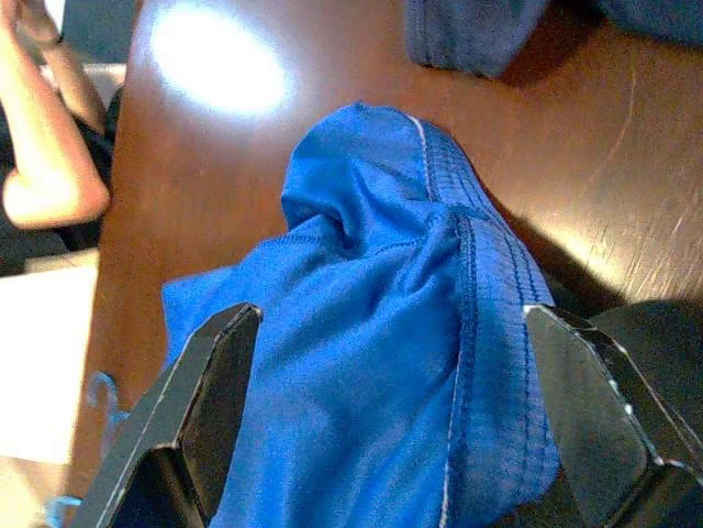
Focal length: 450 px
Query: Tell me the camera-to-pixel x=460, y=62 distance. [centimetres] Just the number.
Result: 23.4
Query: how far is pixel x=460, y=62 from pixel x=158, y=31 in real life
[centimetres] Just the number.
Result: 40.6
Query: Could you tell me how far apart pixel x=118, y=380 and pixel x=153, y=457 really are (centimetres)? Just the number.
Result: 54.7
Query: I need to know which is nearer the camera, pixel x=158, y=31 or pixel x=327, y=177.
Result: pixel x=327, y=177
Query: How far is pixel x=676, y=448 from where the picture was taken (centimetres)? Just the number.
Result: 6.4
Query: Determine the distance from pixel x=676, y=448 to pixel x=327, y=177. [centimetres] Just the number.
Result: 20.3
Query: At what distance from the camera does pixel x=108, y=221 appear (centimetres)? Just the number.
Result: 58.1
